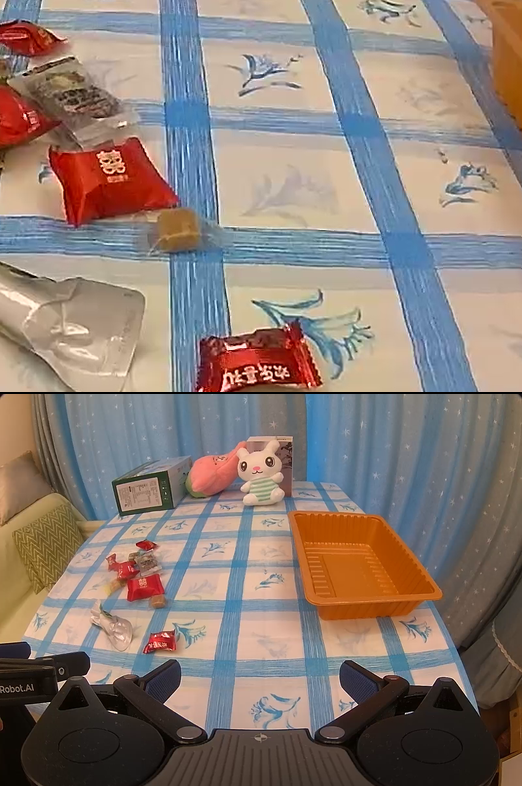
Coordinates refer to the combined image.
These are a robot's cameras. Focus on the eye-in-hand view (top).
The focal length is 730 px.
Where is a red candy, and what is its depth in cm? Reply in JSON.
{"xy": [256, 364], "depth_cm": 31.1}
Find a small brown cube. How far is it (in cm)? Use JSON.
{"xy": [176, 230], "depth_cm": 36.6}
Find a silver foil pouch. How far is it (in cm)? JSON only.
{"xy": [38, 309], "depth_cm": 31.2}
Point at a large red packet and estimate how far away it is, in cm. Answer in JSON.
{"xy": [112, 180], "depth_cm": 36.9}
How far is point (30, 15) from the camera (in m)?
0.519
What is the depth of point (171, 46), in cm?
50.7
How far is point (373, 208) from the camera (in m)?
0.407
